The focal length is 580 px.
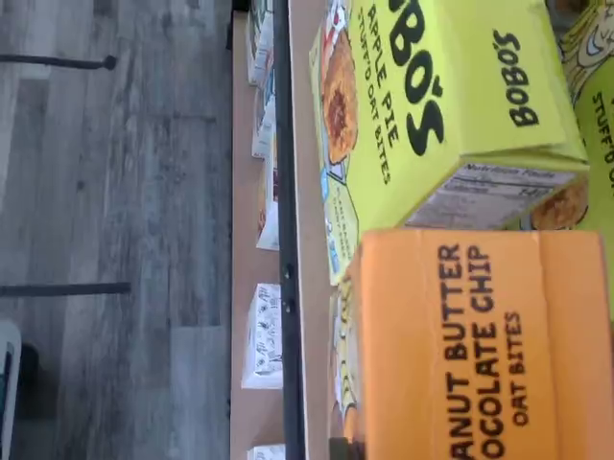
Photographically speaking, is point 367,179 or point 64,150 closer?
point 367,179

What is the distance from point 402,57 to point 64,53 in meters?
1.132

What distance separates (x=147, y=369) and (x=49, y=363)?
0.155 m

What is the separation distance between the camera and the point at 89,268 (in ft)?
3.338

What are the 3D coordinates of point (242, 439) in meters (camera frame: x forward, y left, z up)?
(0.892, 0.112, -0.305)

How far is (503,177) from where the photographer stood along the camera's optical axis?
19.6 centimetres

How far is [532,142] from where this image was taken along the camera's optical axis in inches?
7.22

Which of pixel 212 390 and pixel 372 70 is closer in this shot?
pixel 372 70

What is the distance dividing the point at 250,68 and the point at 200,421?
0.640 m

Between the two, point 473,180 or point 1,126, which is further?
point 1,126

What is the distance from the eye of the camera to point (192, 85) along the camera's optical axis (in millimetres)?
1186

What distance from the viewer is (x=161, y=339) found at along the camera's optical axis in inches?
39.04

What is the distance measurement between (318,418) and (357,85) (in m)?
0.164

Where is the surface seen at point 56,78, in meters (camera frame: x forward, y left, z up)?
(1.147, 0.510, 0.320)

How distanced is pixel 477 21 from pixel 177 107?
1.036m

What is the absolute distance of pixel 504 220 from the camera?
23.2 centimetres

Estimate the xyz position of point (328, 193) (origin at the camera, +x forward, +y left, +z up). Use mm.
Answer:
(314, -7, 26)

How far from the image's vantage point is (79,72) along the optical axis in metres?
1.159

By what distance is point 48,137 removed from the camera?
1.097 meters

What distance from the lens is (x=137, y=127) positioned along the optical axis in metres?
1.133

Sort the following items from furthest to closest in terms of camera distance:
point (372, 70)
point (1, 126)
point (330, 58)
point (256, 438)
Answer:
point (1, 126), point (256, 438), point (330, 58), point (372, 70)

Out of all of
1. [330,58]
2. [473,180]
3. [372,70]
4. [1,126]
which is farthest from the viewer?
[1,126]

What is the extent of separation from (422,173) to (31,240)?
97.5cm
